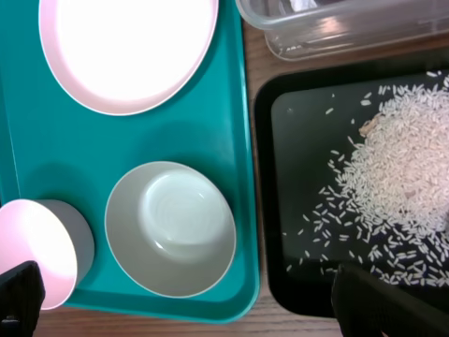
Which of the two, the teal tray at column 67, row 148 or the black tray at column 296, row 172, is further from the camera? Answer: The teal tray, I'd say.
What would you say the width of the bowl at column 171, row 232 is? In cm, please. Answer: Around 12.4 cm across.
